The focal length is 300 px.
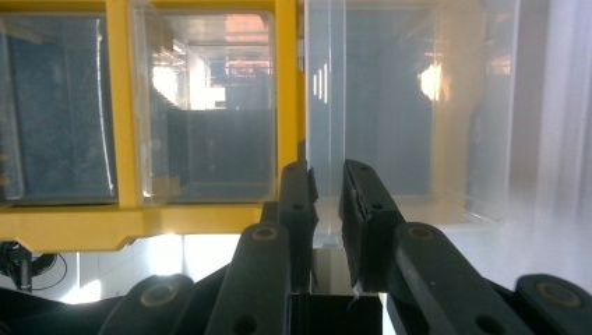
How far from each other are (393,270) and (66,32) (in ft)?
0.716

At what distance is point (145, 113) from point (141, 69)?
2.5 cm

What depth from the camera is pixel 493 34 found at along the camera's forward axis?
0.154 m

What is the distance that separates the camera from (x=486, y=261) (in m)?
0.171

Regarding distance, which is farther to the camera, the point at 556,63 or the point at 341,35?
the point at 556,63

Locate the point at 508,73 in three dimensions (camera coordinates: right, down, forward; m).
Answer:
(0.101, -0.045, 0.143)

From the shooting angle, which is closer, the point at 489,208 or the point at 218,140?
the point at 489,208

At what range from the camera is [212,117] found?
0.186m

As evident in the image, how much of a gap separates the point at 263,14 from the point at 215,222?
0.126 metres

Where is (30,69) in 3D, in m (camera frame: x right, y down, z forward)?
(-0.158, -0.058, 0.178)

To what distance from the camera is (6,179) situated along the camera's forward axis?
180mm

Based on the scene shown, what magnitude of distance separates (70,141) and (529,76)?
24.9 centimetres

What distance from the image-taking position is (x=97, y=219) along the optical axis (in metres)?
0.173

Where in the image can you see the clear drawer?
(391, 105)

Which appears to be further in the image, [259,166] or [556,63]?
[259,166]

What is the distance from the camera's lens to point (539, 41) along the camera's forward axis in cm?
13.4

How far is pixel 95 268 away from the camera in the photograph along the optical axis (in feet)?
5.805

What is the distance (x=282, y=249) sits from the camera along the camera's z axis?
2.53 inches
